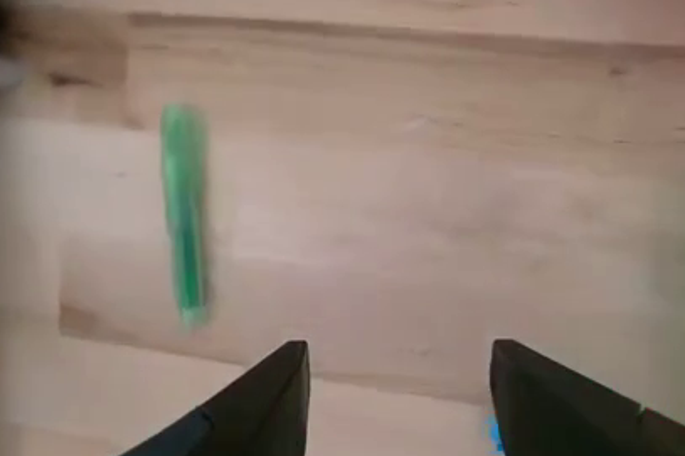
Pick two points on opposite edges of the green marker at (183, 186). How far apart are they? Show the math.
Actual size ~ 9.0 cm
Opposite edges: (183, 106), (185, 322)
Apparent size = sqrt((185 - 183)**2 + (322 - 106)**2) = 216 px
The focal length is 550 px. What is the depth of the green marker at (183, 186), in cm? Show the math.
Depth = focal length * actual size / apparent size = 550 * 9.0 / 216 = 22.9 cm
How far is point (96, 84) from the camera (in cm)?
22.5
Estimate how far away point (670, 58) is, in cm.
19.0
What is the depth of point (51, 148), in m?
0.23
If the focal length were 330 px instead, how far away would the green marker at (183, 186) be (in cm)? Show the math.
Depth = focal length * actual size / apparent size = 330 * 9.0 / 216 = 13.8 cm
